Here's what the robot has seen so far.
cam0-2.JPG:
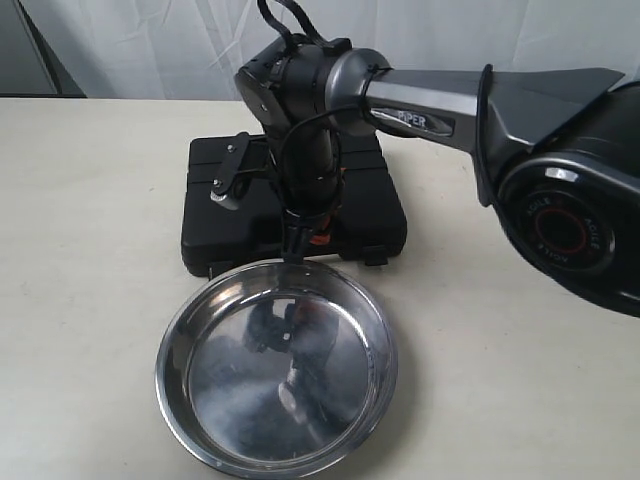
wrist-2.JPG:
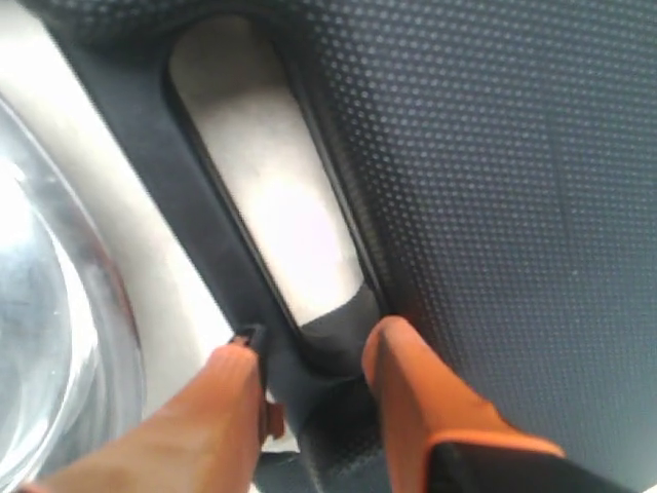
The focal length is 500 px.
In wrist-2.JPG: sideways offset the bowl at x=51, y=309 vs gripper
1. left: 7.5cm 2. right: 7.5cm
1. left: 7.5cm
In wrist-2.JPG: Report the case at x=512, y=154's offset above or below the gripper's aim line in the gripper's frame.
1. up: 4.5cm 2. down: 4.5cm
1. up: 4.5cm
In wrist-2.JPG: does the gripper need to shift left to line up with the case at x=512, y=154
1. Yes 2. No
2. No
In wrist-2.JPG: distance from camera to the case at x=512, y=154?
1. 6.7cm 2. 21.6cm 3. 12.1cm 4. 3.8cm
3. 12.1cm
